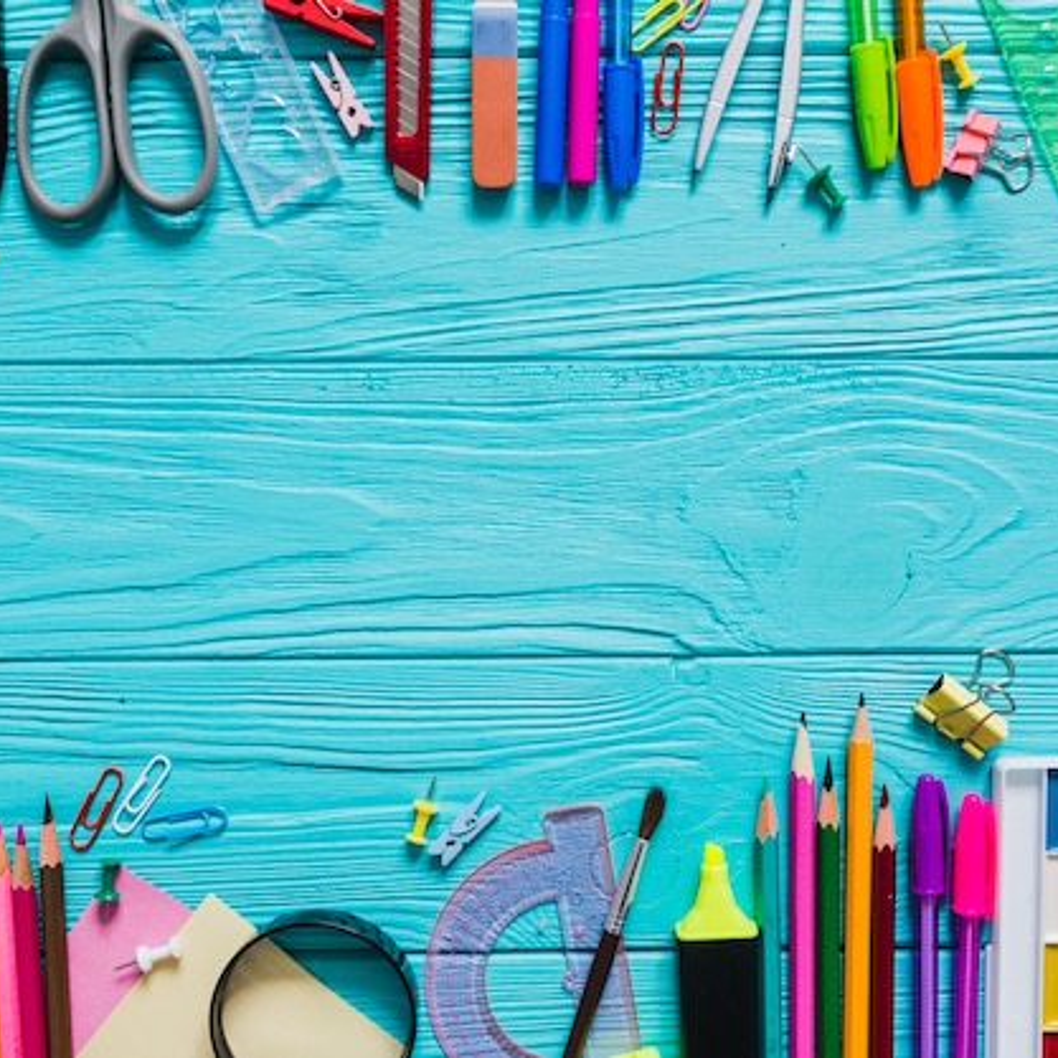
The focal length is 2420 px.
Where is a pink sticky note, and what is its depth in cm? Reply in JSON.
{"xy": [115, 947], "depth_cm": 74.8}
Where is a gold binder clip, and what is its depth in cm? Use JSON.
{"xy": [973, 706], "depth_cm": 74.2}
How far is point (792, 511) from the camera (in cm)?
74.5
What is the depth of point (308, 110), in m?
0.731
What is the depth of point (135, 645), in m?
0.744
